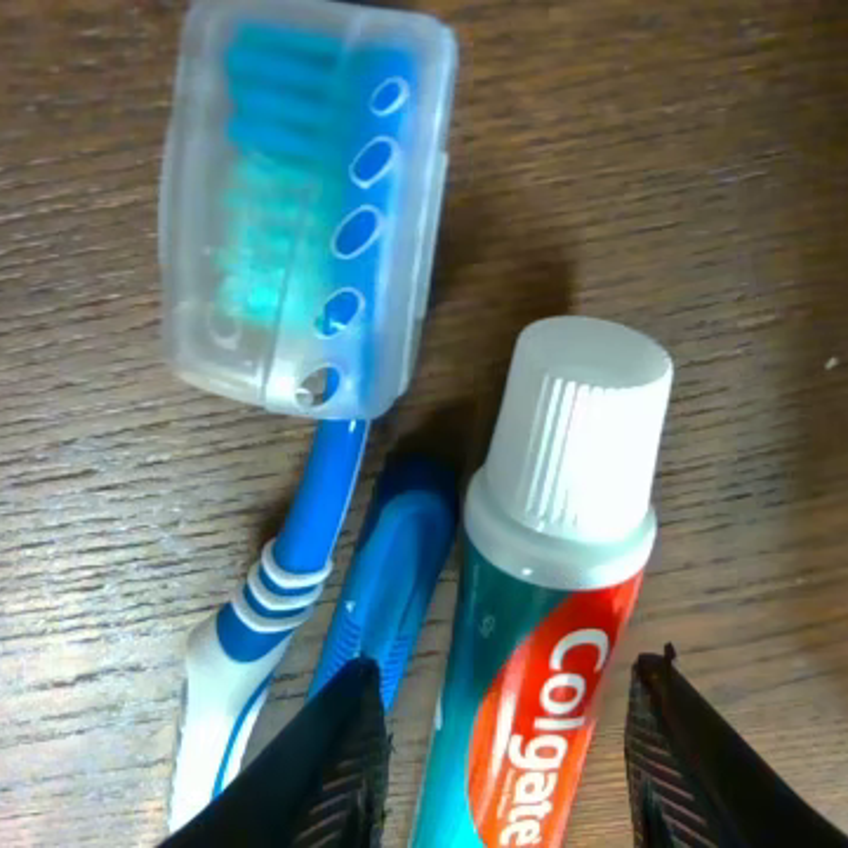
Which way, right or left in the image, would the capped toothbrush at (305, 213) be shoved if the Colgate toothpaste tube at (547, 587) were pushed straight into it?
left

If the Colgate toothpaste tube at (547, 587) tows the capped toothbrush at (305, 213) behind it, which way is the pair heading in the image, right or left?
right

